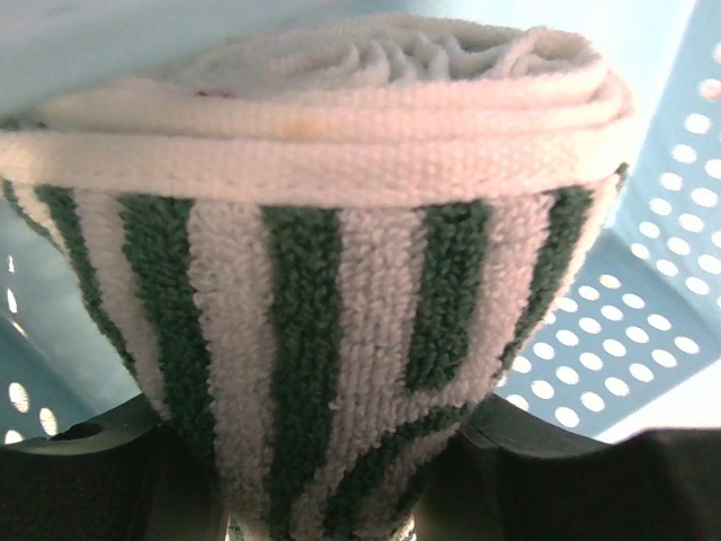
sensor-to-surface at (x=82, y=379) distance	6.5 inches.
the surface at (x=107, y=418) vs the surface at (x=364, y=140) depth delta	1.1 inches.
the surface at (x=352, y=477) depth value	3.1 inches.
